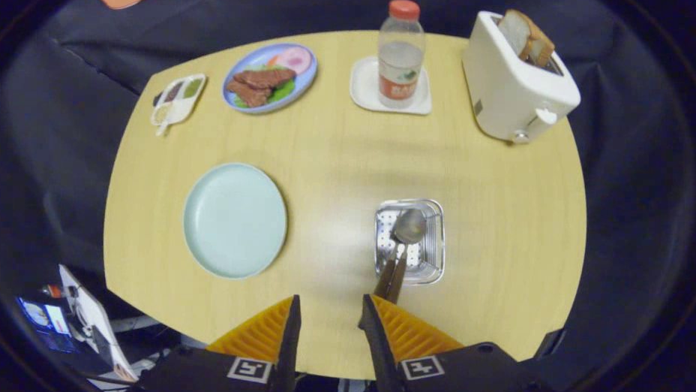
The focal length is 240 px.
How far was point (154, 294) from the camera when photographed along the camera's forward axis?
0.366m

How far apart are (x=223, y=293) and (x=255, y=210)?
0.184 metres

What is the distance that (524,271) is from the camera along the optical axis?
11.61 inches

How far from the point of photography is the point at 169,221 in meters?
0.396

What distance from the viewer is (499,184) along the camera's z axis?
13.17 inches

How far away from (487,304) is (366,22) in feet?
2.481

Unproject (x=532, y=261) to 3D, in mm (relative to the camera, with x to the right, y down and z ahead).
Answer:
(307, 122, 296)

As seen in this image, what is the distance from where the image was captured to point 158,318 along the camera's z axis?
1.163 ft

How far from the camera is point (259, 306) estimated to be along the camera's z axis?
0.341 metres

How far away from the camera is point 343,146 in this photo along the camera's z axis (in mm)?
383

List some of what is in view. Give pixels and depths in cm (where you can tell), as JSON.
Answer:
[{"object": "wire cutlery holder", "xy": [433, 262]}, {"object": "plate", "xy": [235, 219], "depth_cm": 37.2}]

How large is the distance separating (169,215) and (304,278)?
322 millimetres

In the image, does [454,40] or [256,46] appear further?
[256,46]

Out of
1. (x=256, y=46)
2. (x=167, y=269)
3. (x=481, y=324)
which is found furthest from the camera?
(x=256, y=46)

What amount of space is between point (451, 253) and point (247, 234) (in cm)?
31.9

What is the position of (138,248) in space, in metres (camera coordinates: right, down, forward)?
(-0.492, 0.143, 0.394)

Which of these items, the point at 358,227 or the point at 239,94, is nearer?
the point at 358,227

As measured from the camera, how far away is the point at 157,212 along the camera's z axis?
1.331ft
